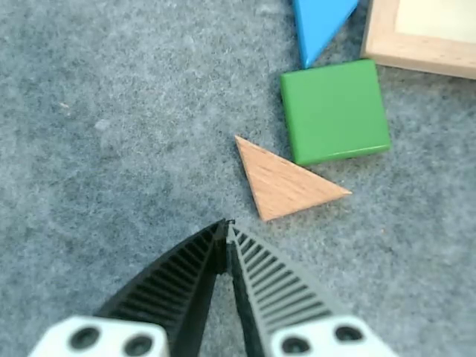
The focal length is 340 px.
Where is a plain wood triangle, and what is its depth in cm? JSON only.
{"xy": [282, 182], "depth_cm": 12.6}
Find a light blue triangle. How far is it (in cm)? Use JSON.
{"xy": [319, 22], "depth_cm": 12.9}
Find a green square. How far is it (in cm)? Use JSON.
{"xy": [334, 111], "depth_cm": 12.6}
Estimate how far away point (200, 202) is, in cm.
13.6
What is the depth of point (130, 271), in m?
0.136
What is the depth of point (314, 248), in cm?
13.2
